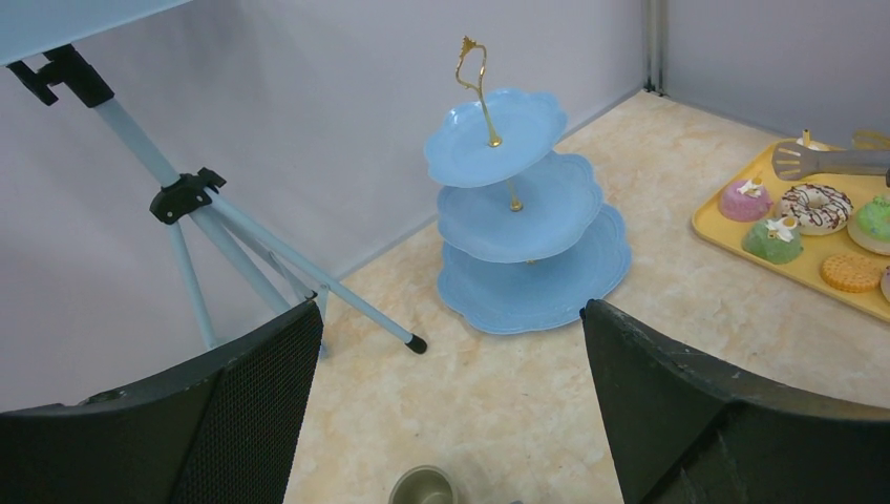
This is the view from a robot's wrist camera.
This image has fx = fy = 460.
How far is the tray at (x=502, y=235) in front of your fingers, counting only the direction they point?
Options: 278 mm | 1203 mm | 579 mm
278 mm
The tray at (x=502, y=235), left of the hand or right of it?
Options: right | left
right
